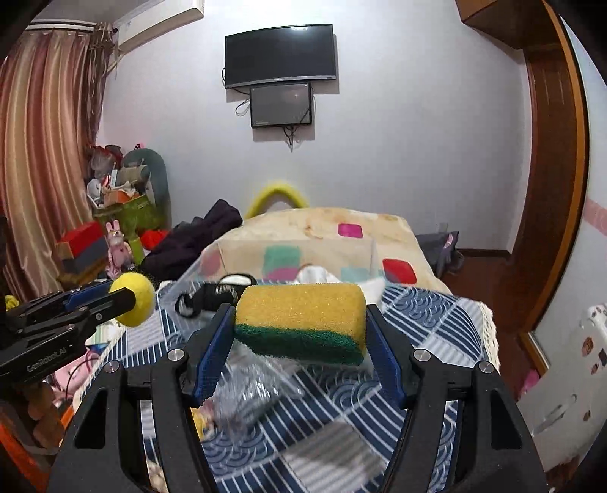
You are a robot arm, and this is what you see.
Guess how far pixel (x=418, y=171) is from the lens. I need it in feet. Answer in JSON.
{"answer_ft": 4.6}
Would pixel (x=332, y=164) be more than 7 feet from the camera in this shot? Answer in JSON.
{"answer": false}
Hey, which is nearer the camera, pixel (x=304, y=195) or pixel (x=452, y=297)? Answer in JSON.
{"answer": "pixel (x=452, y=297)"}
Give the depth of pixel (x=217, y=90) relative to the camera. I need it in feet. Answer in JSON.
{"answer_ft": 4.1}
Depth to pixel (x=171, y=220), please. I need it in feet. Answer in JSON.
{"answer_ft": 5.7}
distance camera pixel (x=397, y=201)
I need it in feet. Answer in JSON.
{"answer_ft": 5.0}
